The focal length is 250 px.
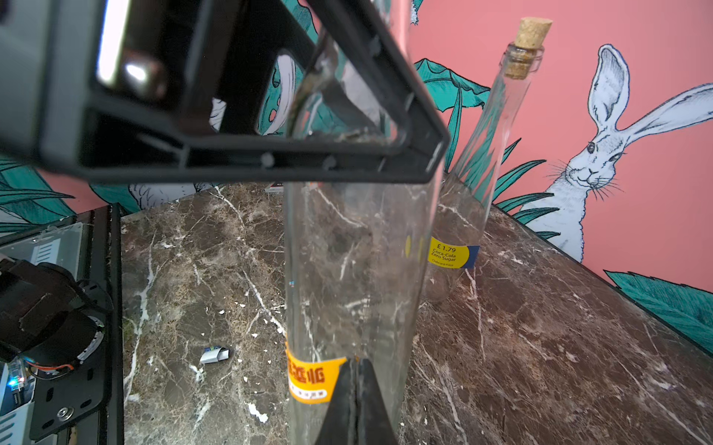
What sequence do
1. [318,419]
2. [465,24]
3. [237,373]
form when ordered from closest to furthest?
[318,419], [237,373], [465,24]

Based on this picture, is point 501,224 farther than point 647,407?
Yes

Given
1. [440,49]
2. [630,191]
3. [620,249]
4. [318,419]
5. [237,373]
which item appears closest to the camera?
[318,419]

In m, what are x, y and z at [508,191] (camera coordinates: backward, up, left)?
(-0.560, 0.079, -0.349)

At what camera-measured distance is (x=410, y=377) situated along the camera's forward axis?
13.16 inches

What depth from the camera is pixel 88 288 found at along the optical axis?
1.313ft

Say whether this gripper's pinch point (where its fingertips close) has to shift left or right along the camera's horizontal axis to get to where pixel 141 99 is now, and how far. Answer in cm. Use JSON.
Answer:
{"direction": "left", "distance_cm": 3.7}

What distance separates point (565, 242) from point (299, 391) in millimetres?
603

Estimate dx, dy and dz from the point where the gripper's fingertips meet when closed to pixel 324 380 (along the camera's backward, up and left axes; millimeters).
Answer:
(-1, -4, 12)

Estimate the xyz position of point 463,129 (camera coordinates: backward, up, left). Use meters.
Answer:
(-0.598, 0.223, -0.265)

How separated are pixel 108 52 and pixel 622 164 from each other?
23.11 inches

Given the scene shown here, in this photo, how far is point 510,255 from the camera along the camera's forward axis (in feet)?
1.545

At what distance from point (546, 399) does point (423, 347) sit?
0.158 m

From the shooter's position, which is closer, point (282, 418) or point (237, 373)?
point (282, 418)

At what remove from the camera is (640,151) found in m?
0.371

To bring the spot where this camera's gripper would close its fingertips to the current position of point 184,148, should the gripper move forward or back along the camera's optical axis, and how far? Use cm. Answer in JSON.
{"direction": "back", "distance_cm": 4.7}

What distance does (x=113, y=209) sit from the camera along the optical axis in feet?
1.746

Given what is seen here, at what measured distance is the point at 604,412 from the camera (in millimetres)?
312

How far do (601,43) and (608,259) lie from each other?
13.09 inches

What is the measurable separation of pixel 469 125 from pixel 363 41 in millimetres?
623

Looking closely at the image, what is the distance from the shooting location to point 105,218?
51.4 centimetres

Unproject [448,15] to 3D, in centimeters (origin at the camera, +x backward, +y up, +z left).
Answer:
(-53.6, 42.9, -20.4)

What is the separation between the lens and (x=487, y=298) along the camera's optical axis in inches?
16.20

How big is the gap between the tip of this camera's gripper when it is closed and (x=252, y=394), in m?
0.297

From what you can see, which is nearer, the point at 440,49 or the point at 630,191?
the point at 630,191

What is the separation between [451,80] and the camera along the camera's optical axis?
1.910 feet
